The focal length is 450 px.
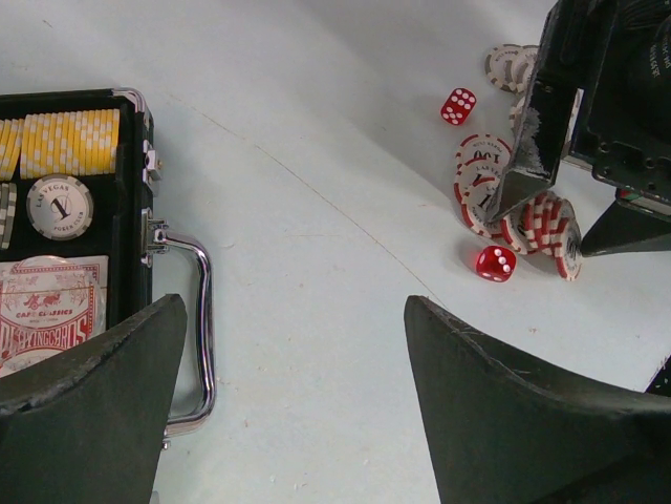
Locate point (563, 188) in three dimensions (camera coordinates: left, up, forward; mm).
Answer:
(-154, 43, 319)

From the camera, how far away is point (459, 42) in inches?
13.61

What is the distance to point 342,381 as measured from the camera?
26.7 cm

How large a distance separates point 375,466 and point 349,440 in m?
0.02

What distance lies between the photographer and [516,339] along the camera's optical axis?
0.939 ft

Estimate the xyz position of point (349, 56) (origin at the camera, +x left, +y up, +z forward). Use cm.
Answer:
(-1.0, 14.4, 33.3)

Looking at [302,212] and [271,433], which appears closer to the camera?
[271,433]

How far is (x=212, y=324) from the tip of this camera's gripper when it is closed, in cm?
13.1

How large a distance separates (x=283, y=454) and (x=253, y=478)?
0.02 meters

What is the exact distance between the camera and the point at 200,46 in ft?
1.06

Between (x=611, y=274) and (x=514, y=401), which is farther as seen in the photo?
(x=611, y=274)

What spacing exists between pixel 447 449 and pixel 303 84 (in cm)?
27.4

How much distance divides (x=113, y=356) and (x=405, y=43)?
12.66 inches

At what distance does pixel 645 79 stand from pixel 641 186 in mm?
43

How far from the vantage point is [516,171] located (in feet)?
0.73

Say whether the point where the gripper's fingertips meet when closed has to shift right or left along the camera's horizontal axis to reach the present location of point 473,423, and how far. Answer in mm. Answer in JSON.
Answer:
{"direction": "right", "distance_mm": 43}

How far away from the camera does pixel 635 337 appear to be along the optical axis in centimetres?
29.5

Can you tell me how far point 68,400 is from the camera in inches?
2.82

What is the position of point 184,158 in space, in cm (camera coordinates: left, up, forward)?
(10.2, 6.3, 29.6)

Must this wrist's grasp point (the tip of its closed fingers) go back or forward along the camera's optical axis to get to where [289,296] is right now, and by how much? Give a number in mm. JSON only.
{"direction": "forward", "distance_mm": 129}

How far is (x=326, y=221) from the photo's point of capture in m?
0.29

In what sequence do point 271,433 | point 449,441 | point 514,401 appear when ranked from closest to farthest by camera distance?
point 514,401
point 449,441
point 271,433

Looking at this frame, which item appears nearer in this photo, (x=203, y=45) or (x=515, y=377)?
(x=515, y=377)

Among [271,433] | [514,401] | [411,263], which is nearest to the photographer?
[514,401]

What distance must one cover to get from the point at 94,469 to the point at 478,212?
0.27 metres

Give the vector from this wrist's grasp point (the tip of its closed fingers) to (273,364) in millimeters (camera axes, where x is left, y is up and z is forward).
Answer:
(22, -49, 117)

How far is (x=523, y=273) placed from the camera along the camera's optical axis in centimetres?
29.9
